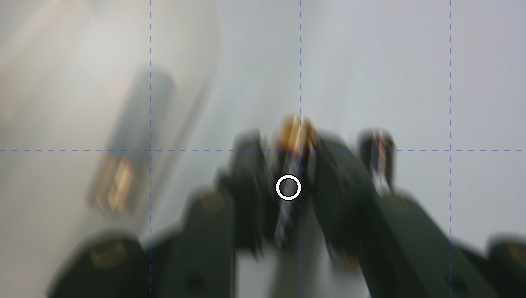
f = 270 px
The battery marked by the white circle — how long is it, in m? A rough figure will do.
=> 0.04 meters
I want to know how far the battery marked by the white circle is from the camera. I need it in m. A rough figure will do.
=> 0.09 meters
